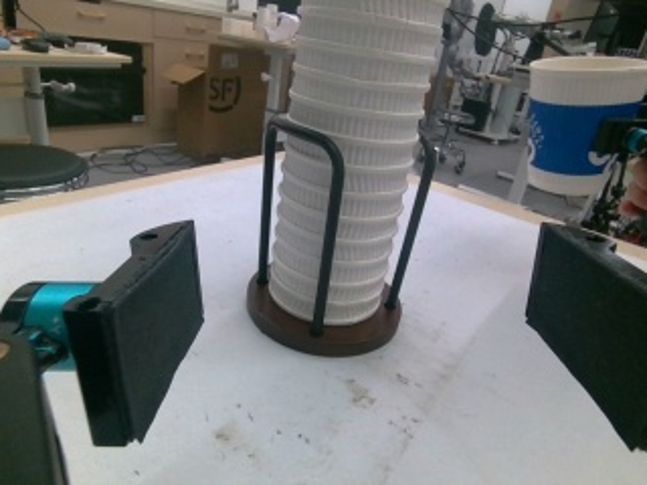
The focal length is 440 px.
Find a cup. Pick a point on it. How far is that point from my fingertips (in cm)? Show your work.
Where the fingertips would meet: pixel (366, 266), depth ≈ 11.2 cm
Cup: pixel (585, 89), depth ≈ 29.8 cm
Forward = object depth − fingertip depth = 29.8 − 11.2 = 18.6 cm
Right of the fingertips ≈ 16.8 cm
Down from the fingertips ≈ -11.0 cm
Straight-line distance = √(forward² + right² + down²) = √(18.6² + 16.8² + (-11.0)²) = 27.4 cm
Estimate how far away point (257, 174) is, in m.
0.572
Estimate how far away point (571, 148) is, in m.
0.318
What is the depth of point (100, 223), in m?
0.379
